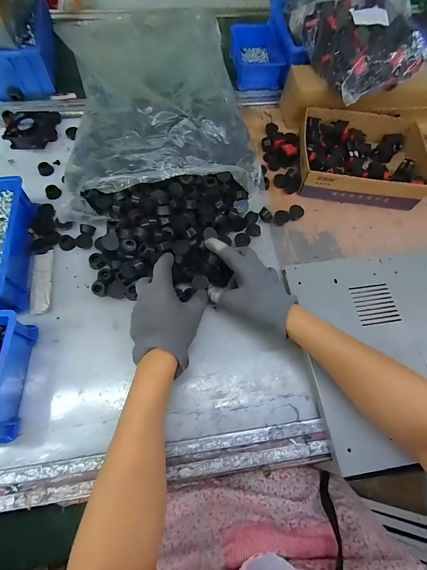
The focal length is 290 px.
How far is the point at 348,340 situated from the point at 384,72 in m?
0.46

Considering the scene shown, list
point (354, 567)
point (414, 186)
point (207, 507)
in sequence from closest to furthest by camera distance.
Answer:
point (354, 567) → point (207, 507) → point (414, 186)

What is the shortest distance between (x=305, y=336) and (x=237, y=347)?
0.11 metres

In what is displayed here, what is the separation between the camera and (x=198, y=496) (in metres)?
0.40

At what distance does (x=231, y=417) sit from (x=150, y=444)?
0.11 metres

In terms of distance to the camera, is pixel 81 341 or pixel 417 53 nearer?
pixel 81 341

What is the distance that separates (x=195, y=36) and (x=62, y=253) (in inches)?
19.05

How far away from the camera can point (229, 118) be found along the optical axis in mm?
486

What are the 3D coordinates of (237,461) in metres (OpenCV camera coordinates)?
(0.028, 0.210, 0.346)

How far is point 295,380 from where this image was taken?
389mm

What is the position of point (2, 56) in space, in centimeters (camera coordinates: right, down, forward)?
(-37.1, -40.1, 51.0)

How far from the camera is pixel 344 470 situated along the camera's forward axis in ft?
1.11

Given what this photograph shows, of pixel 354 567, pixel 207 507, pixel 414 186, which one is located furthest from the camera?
pixel 414 186

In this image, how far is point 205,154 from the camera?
17.48 inches

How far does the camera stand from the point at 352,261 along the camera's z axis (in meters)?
0.44

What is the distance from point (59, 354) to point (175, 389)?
0.16m

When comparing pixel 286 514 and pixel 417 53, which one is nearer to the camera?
pixel 286 514

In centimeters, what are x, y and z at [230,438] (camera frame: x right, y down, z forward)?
(2.0, 18.7, 35.6)

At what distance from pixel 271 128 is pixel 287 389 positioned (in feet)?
1.57

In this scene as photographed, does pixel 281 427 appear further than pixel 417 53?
No

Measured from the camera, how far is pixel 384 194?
0.47 m

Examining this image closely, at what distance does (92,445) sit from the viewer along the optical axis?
351 mm

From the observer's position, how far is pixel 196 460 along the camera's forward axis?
1.130 ft
